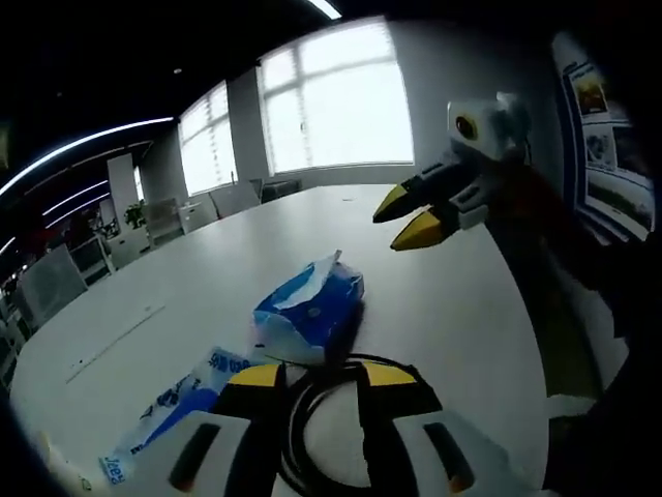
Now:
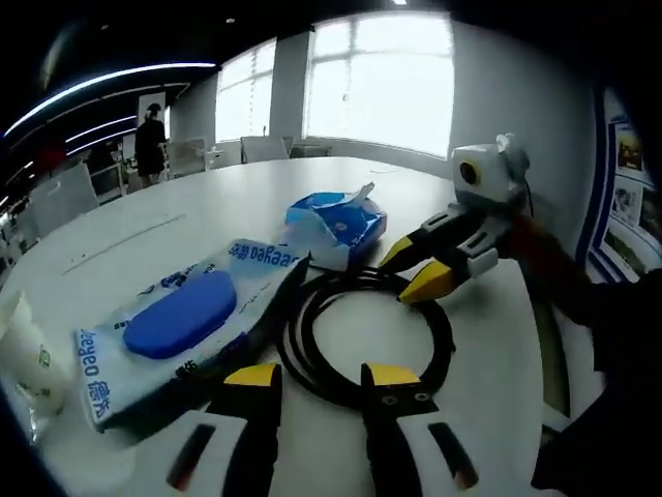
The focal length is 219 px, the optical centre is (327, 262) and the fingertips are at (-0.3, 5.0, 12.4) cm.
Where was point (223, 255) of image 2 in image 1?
[206, 366]
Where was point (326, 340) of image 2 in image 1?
[316, 442]
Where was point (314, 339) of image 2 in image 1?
[305, 444]
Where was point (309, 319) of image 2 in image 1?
[300, 424]
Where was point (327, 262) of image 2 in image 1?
[306, 358]
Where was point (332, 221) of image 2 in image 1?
[303, 309]
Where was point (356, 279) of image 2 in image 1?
[341, 370]
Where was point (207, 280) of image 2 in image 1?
[197, 398]
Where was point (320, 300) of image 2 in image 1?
[308, 401]
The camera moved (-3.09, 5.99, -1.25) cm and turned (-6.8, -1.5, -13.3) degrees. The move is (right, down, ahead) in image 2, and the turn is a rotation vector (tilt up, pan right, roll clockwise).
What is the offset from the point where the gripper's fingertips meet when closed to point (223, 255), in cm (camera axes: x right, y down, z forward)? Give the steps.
Match in image 1: (206, 366)
Lens distortion: too large to triangulate
Estimated depth ≈ 20.8 cm
Right of the camera ≈ -10.6 cm
Down from the camera ≈ -0.7 cm
From the fingertips = (right, down, depth) - fingertips = (-10.6, -0.7, 20.8) - (-0.3, 5.0, 12.4) = (-10.3, -5.7, 8.4) cm
Between the fingers? no
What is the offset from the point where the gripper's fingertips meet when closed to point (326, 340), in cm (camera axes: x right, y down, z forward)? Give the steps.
Match in image 1: (316, 442)
Lens distortion: too large to triangulate
Estimated depth ≈ 15.1 cm
Right of the camera ≈ 0.0 cm
Down from the camera ≈ 5.6 cm
From the fingertips = (right, down, depth) - fingertips = (0.0, 5.6, 15.1) - (-0.3, 5.0, 12.4) = (0.3, 0.6, 2.7) cm
Between the fingers? no
